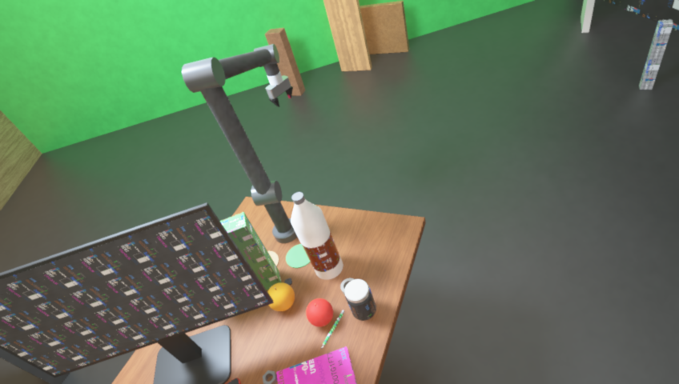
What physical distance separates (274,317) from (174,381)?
30.2 cm

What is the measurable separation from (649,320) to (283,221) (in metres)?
1.412

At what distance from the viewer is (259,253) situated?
108.5 cm

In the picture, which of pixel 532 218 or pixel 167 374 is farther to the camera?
pixel 532 218

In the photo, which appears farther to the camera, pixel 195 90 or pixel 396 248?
pixel 396 248

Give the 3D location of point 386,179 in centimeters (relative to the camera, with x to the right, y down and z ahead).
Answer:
(28.5, -7.6, 237.6)

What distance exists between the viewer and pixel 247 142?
41.84 inches

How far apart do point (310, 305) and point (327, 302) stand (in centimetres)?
4.5

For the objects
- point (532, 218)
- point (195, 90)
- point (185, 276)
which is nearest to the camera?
point (185, 276)

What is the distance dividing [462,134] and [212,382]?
6.777 ft

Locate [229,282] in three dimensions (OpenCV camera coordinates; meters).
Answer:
(-0.250, 0.207, 0.887)

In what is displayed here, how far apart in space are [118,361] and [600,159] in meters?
2.670

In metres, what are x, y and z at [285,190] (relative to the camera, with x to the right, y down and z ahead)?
(-0.351, -0.008, 2.535)

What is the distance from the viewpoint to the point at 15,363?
1.702 m

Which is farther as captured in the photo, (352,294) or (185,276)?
(352,294)

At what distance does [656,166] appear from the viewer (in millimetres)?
1958

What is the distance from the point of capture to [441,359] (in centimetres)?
154.0

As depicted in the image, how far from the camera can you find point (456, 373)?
1491mm

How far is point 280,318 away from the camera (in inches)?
43.69

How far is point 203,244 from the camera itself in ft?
2.611

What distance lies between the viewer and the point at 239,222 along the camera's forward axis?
1.027 m

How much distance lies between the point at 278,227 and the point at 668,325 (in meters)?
1.465

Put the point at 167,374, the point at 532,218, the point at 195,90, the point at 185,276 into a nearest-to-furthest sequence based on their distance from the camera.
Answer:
the point at 185,276 < the point at 195,90 < the point at 167,374 < the point at 532,218
